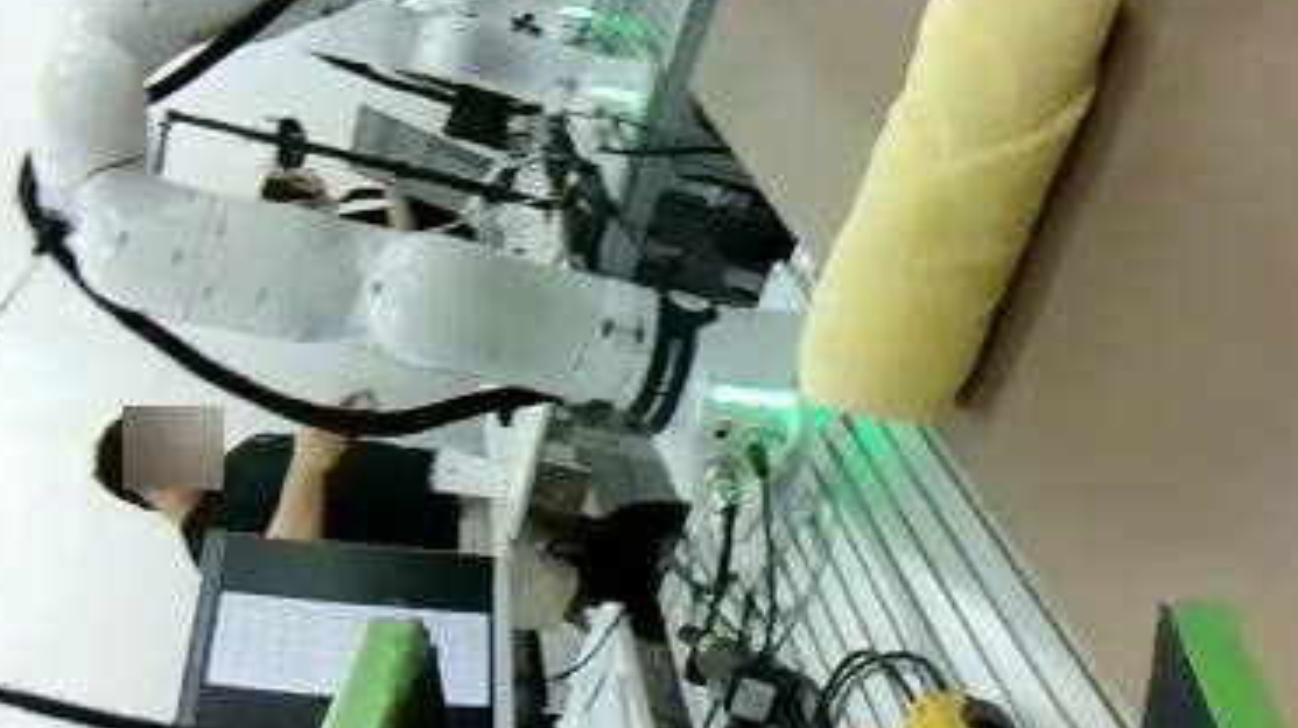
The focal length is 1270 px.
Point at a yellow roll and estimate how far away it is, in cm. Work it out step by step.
Location: (963, 162)
Edges: (877, 147), (1039, 212)
Apparent size = √((1039 - 877)² + (212 - 147)²) = 175 px
Physical size ≈ 7.6 cm
Depth = focal length × physical size / apparent size = 1270 × 7.6 / 175 = 55.2 cm
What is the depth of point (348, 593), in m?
1.35
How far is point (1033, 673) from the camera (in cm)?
72.4
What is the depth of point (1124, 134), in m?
0.52
